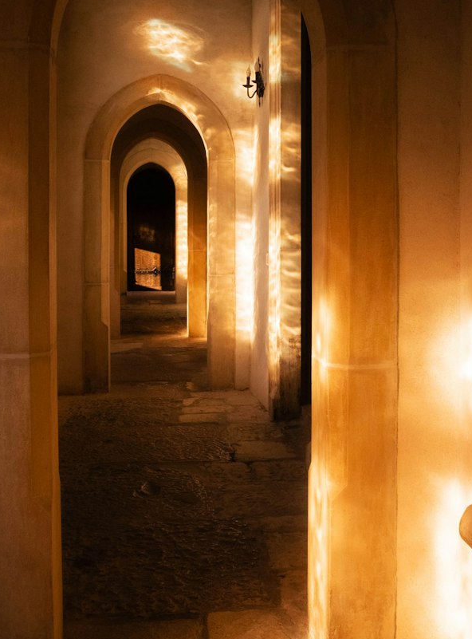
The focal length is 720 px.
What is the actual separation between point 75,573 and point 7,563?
3.33 ft

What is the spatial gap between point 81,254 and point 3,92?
4.46 meters

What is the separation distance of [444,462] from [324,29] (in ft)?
4.73

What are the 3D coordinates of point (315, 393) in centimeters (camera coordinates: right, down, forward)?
(27, 24, 248)

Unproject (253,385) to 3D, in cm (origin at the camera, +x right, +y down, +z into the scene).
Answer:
(15, 60, 673)

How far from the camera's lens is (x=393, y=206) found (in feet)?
7.51

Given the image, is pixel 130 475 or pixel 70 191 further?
pixel 70 191

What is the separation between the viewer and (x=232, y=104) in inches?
259

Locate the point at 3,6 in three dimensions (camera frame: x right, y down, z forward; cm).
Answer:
(-71, -95, 208)

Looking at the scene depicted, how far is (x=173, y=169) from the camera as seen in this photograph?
1557 centimetres

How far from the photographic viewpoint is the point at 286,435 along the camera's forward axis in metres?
5.37

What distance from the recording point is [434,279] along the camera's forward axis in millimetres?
2339

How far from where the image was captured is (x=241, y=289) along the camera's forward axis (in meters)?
6.80

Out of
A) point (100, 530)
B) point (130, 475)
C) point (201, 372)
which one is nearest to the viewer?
point (100, 530)

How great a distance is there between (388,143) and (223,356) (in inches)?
185

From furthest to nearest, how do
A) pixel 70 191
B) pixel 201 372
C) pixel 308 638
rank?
pixel 201 372 > pixel 70 191 > pixel 308 638

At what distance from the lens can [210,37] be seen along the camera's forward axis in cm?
648

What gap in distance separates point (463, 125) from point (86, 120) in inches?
190

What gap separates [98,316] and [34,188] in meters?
4.50

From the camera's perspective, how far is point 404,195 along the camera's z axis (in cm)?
230

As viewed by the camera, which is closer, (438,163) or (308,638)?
(438,163)

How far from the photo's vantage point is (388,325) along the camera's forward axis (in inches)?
91.6

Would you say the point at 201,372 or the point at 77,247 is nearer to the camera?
the point at 77,247
